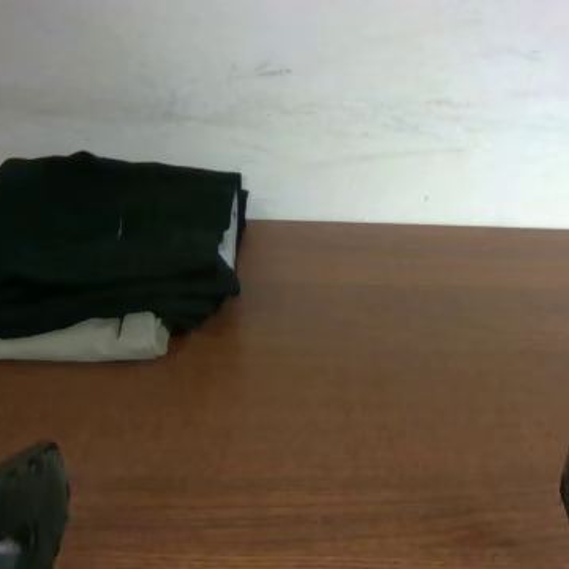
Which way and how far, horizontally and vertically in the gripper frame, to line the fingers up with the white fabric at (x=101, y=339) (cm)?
Left: 15.7 cm; down: 12.5 cm
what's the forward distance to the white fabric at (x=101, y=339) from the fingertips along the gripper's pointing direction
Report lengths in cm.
24.4 cm
